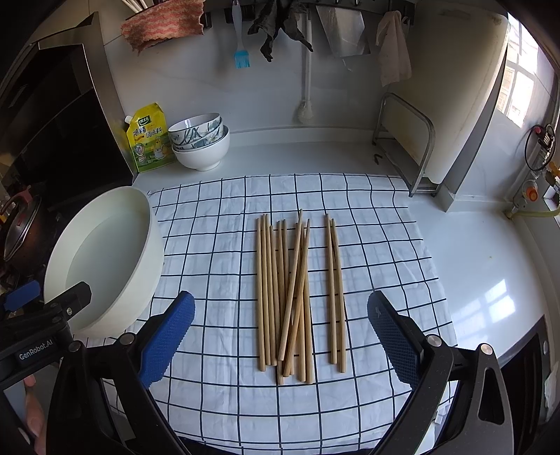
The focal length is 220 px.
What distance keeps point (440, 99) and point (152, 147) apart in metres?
0.653

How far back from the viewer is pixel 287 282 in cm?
28.9

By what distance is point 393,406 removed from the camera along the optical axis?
0.583 ft

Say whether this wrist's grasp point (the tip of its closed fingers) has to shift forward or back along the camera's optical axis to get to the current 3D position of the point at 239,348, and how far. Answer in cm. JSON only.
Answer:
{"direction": "forward", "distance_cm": 11.2}

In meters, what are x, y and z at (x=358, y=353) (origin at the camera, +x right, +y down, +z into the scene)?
(0.096, 0.143, 0.229)

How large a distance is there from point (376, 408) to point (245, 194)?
0.399m

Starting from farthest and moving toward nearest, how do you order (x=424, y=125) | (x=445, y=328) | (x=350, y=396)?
(x=424, y=125) > (x=445, y=328) > (x=350, y=396)

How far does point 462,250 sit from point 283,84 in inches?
20.42

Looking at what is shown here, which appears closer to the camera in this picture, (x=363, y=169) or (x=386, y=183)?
(x=386, y=183)

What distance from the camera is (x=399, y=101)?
1.124ft

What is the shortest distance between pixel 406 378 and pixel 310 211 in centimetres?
32.5

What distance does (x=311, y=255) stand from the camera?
318 mm

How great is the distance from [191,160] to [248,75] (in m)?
0.234

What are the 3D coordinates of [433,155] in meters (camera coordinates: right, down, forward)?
(0.275, -0.151, 0.296)

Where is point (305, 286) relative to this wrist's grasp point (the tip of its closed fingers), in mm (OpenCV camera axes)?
(31, 28, 155)

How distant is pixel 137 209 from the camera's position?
1.153 ft

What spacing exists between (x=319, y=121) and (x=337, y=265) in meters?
0.377

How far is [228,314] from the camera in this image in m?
0.268

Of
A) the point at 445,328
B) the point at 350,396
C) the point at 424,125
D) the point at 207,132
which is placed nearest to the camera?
the point at 350,396

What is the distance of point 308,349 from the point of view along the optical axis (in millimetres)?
235

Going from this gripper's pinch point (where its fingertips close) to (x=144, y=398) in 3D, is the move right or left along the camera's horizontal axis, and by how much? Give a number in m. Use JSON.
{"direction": "left", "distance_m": 0.040}

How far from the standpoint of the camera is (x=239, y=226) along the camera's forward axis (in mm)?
355

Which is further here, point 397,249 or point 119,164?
point 119,164

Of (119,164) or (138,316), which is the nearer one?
(138,316)

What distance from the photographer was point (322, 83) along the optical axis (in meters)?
0.397

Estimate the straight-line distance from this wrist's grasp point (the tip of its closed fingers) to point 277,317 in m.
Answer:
0.145

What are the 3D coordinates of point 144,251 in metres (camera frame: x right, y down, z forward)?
(-0.175, 0.016, 0.235)
